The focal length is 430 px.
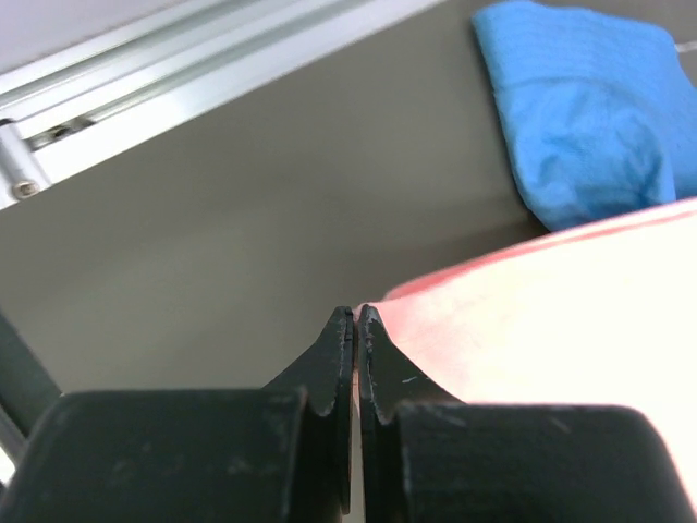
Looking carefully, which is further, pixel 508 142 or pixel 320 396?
pixel 508 142

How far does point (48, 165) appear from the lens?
24.3 cm

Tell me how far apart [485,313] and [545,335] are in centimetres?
4.9

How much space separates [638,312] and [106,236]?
35.5cm

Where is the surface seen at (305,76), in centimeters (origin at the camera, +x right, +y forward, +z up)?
(-3.0, 26.5, 11.6)

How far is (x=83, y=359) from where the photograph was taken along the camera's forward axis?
240 mm

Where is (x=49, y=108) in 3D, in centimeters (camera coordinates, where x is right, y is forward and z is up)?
(-17.9, 24.7, 9.0)

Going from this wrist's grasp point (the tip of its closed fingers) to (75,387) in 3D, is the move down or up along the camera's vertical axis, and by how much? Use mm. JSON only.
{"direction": "down", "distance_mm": 52}

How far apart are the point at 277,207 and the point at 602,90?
0.239 m

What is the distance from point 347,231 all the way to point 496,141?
0.127m

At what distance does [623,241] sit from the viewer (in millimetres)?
289

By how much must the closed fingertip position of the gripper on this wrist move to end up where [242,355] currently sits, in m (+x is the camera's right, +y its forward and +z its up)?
(-0.071, 0.115, -0.039)

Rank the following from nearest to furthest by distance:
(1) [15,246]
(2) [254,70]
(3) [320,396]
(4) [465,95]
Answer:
(3) [320,396], (1) [15,246], (2) [254,70], (4) [465,95]

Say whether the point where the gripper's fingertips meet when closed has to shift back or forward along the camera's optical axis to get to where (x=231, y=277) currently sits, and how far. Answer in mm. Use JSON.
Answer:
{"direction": "forward", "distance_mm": 110}

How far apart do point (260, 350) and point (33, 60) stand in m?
0.220

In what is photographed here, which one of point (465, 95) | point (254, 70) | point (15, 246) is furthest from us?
point (465, 95)

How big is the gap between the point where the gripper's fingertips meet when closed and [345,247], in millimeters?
132

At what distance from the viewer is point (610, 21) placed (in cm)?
30.3

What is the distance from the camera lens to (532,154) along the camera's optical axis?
0.289 metres

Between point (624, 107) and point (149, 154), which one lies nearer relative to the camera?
point (149, 154)

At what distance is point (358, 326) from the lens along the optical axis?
0.124 meters

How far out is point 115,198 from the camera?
24.0 cm

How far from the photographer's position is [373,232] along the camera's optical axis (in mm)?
282

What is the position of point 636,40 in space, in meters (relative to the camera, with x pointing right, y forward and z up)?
(0.206, 0.307, 0.162)

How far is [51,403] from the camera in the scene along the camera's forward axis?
0.239 metres

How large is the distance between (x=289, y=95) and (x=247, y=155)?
4.6cm
